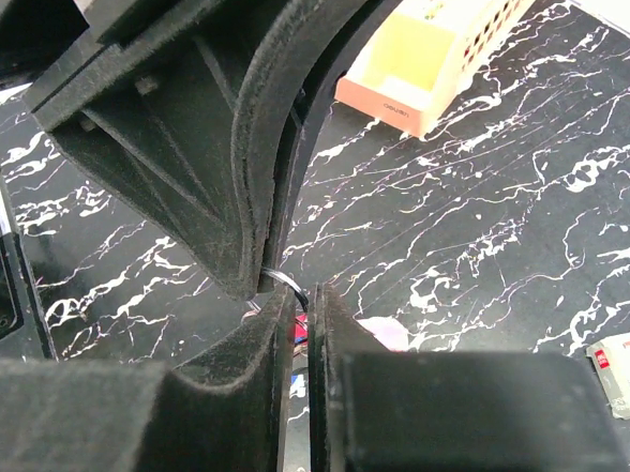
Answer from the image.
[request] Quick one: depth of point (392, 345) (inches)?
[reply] 14.0
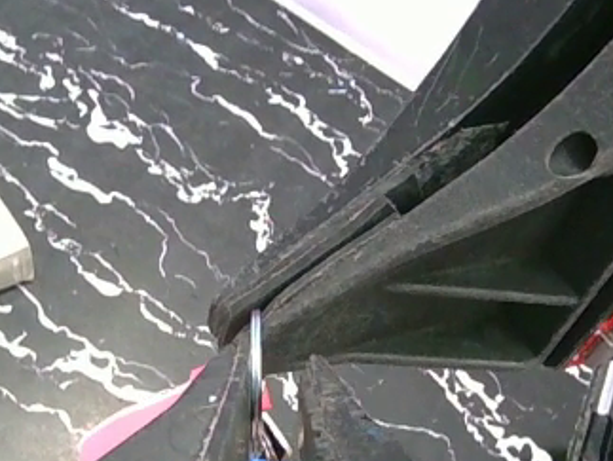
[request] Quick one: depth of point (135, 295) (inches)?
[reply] 19.1
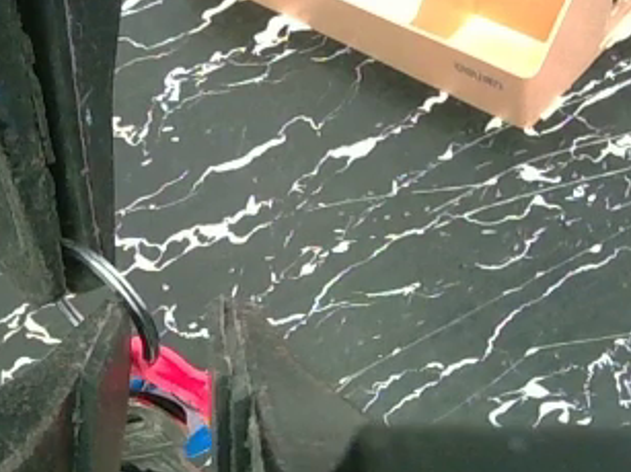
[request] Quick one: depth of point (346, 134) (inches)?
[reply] 19.4
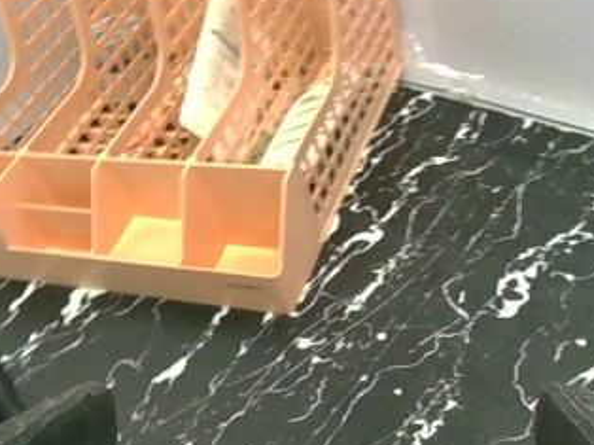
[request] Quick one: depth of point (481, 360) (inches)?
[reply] 19.0
